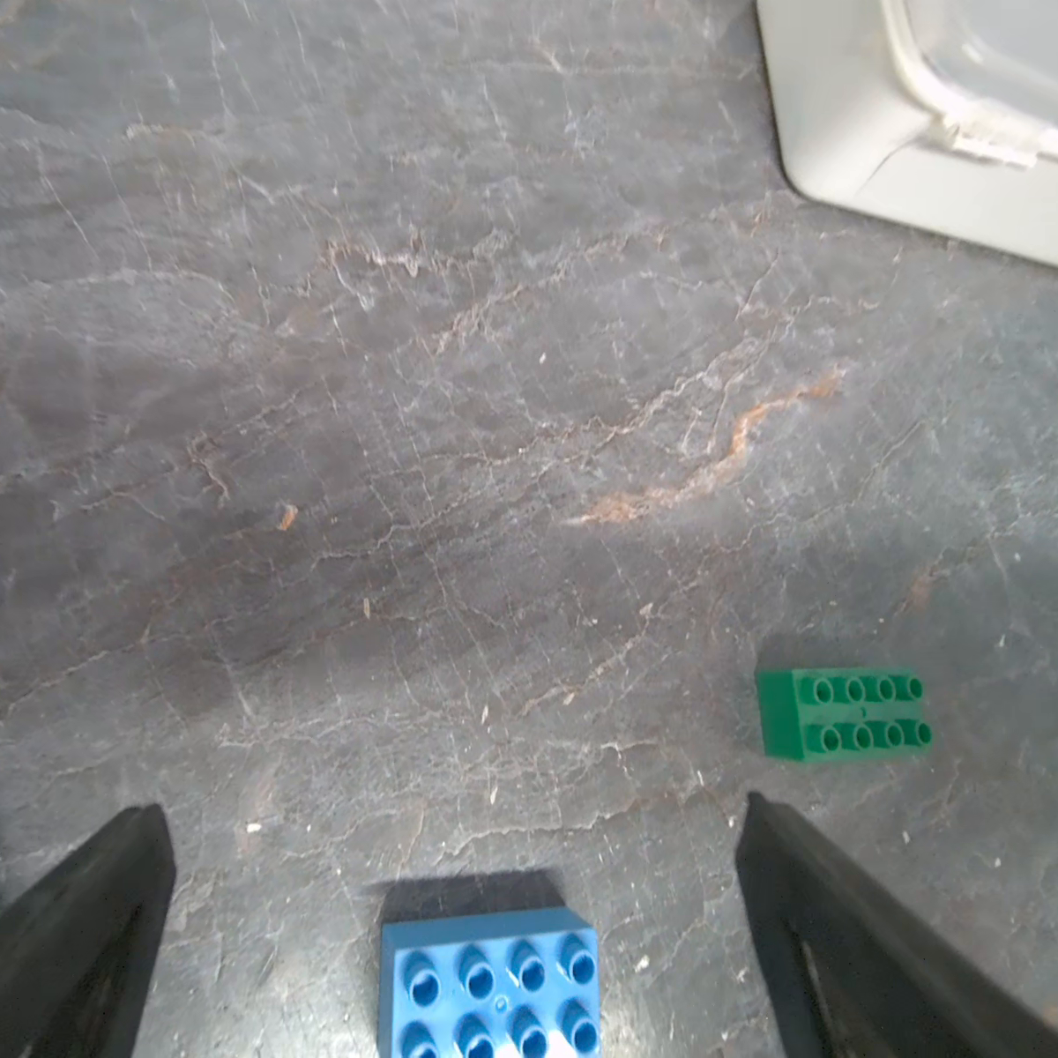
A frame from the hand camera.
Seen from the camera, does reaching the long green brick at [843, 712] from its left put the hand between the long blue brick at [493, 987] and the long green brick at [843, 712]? yes
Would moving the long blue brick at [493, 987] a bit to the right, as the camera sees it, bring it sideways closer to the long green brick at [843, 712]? yes
